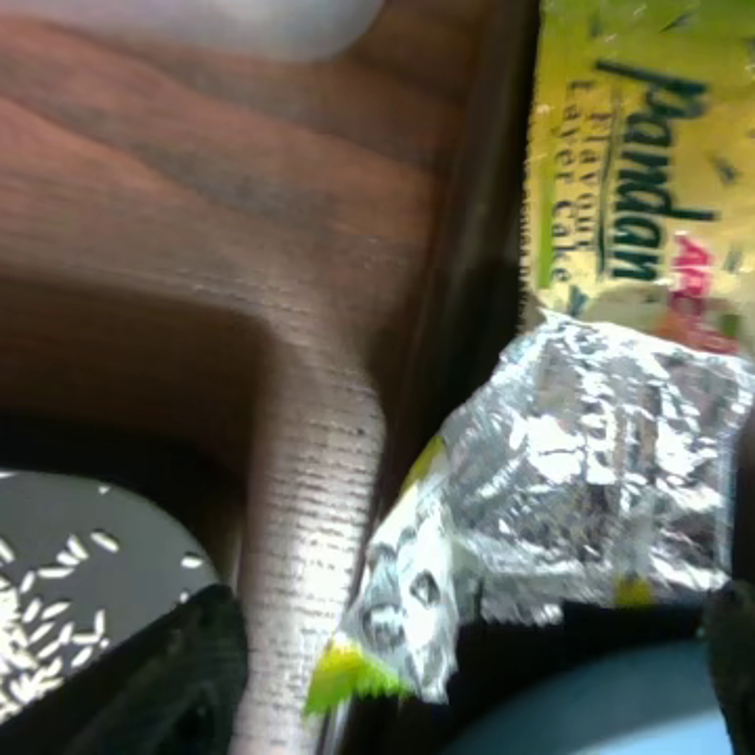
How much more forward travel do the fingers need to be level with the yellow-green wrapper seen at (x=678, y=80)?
approx. 5.4 centimetres
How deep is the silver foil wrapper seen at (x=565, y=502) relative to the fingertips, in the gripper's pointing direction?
approx. 4.2 centimetres
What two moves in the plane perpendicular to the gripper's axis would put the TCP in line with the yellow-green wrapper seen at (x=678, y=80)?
right 3.6 centimetres, up 6.7 centimetres
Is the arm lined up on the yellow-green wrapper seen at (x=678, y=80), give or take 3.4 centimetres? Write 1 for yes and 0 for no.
0
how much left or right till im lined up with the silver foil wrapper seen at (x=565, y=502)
right 2.0 centimetres
